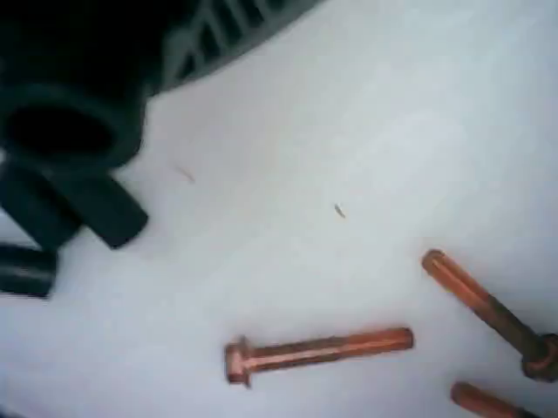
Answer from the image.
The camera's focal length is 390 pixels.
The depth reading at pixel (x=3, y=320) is 7.9 inches.
